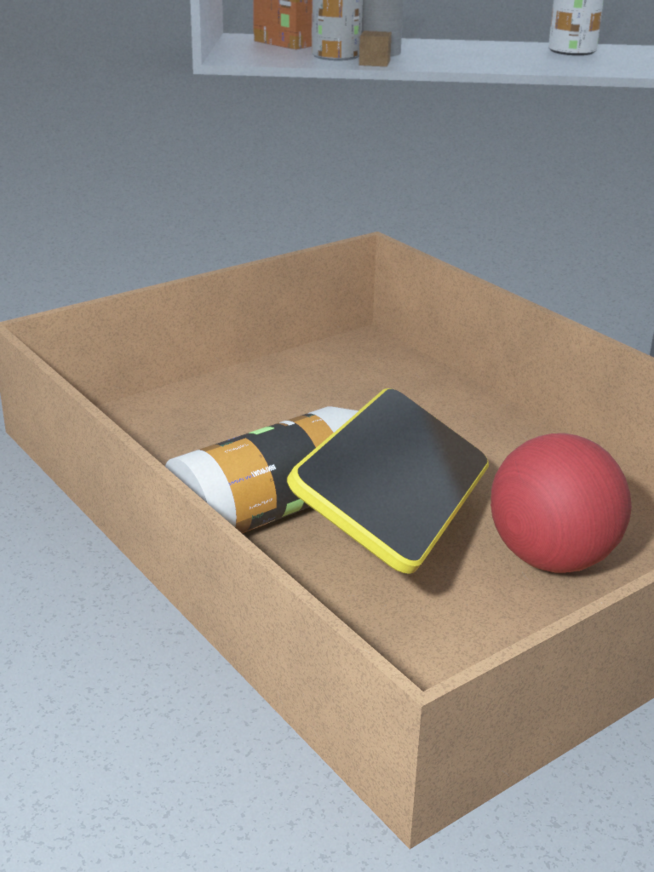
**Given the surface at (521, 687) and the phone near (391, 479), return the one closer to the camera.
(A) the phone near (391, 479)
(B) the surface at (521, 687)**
B

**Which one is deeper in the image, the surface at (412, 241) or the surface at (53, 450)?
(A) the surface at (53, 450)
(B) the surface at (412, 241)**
B

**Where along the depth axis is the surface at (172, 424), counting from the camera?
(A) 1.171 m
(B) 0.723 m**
B

